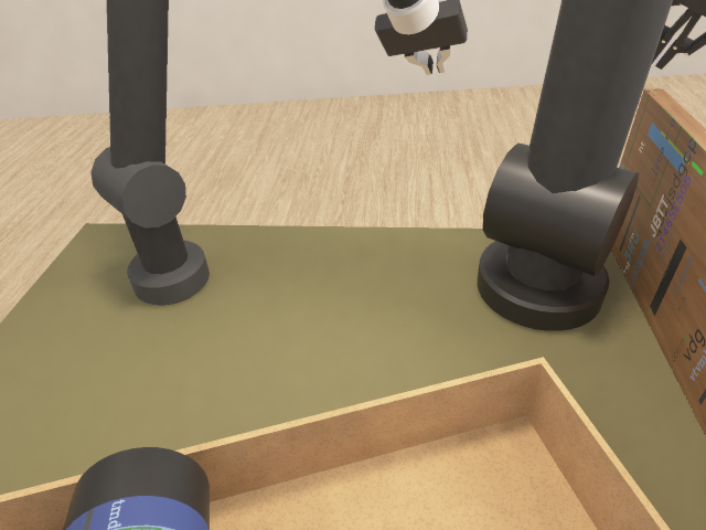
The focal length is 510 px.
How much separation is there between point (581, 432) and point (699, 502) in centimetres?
12.0

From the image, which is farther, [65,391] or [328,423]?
[65,391]

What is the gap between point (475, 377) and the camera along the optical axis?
0.405 metres

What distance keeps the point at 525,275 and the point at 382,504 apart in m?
0.277

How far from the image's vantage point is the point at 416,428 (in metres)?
0.423

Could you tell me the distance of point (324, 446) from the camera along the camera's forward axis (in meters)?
0.404

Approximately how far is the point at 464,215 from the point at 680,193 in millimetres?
1708

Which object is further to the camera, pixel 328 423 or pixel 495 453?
pixel 495 453

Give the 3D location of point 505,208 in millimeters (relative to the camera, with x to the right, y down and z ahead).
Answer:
(150, -56, 498)

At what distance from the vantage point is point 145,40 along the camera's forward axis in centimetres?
45.9

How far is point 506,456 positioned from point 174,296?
39.2 cm

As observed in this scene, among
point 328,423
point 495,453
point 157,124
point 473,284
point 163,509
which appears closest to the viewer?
point 163,509

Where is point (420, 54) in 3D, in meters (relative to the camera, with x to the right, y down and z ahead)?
(0.106, -0.329, 0.796)

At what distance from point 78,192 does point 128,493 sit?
253.9 centimetres

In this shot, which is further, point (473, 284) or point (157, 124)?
point (473, 284)

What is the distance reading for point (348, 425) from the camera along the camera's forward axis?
39.4 centimetres

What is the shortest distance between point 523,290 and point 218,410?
331 millimetres

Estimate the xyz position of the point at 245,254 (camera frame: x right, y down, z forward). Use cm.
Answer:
(-14.1, -1.4, 66.6)

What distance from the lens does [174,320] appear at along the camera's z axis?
0.576 m

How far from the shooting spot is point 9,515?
0.352 metres

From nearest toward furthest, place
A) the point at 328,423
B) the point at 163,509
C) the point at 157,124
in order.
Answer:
the point at 163,509
the point at 328,423
the point at 157,124

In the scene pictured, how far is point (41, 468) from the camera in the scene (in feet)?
1.447

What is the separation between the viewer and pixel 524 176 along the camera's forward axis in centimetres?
48.8
